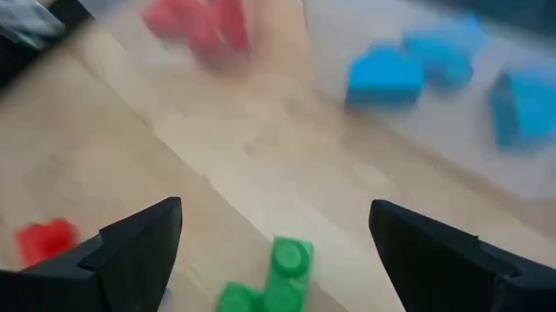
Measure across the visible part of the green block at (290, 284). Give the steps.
Physical size ~ 3.1 cm
Endpoints: (267, 280), (307, 288)
Apparent size = sqrt((307 - 267)**2 + (288 - 280)**2) = 41 px
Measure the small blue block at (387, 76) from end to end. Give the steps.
Physical size ~ 6.4 cm
Endpoints: (349, 76), (423, 76)
Apparent size = 423 - 349 = 74 px
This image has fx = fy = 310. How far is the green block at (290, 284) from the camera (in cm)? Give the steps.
Distance from the camera = focal length * physical size / apparent size = 310 * 3.1 / 41 = 23.4 cm
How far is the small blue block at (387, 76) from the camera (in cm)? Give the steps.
Distance from the camera = focal length * physical size / apparent size = 310 * 6.4 / 74 = 26.8 cm
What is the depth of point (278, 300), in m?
0.223
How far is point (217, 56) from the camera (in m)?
0.356
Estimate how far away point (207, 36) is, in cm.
32.2
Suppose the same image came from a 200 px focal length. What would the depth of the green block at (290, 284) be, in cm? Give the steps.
Distance from the camera = focal length * physical size / apparent size = 200 * 3.1 / 41 = 15.1 cm
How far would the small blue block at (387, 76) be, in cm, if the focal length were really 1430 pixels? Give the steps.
Distance from the camera = focal length * physical size / apparent size = 1430 * 6.4 / 74 = 123.7 cm
